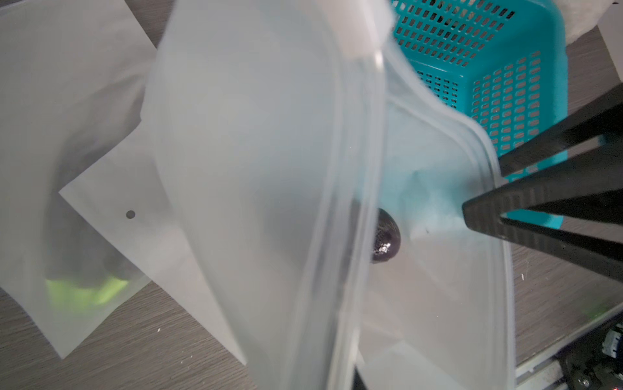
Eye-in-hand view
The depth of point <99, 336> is 23 centimeters.
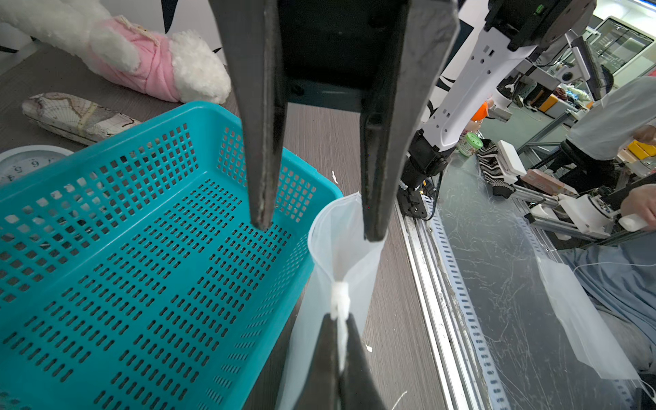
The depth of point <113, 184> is 27 centimeters.
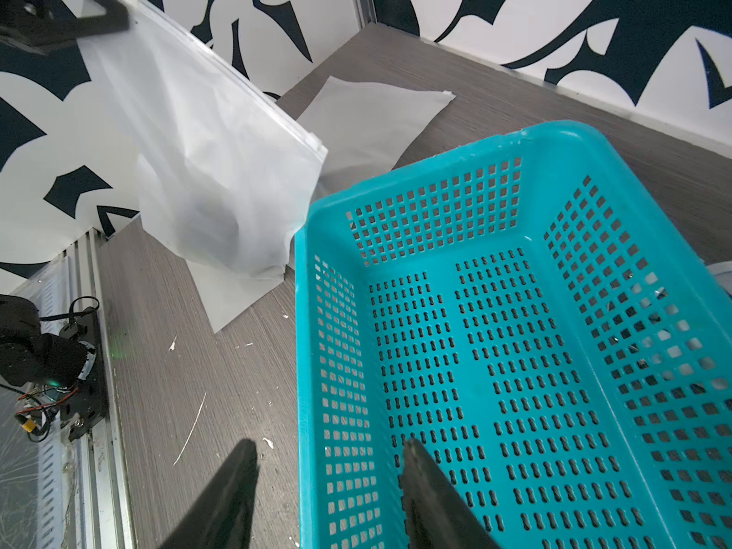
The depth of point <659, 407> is 23 centimeters.
